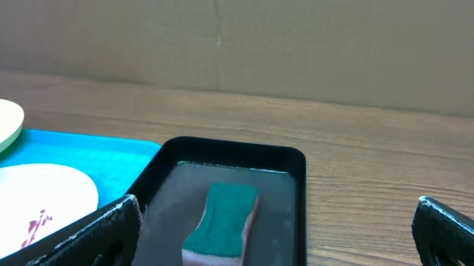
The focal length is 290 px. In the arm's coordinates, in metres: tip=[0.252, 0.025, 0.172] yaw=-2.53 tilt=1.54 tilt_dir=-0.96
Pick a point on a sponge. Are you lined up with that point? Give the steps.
Sponge: pixel (221, 222)
Spot straight below the gripper: below the image
Error right in the image ≈ -0.043 m
Error up in the image ≈ 0.129 m
Image right, in the arm's axes = (cos(yaw), sin(yaw)) = (cos(-2.53), sin(-2.53)) = (-0.819, -0.574)
Image up, in the arm's axes = (-sin(yaw), cos(yaw)) = (0.574, -0.819)
Move = error right × image right + error up × image up = -0.043 × (-0.819, -0.574) + 0.129 × (0.574, -0.819) = (0.109, -0.081) m
Target = tip + move = (0.252, 0.025) + (0.109, -0.081) = (0.361, -0.056) m
Distance to move = √(0.109² + (-0.081)²) = 0.136 m
Lined up (within 0.02 m)? 0.136 ≥ 0.02, so no
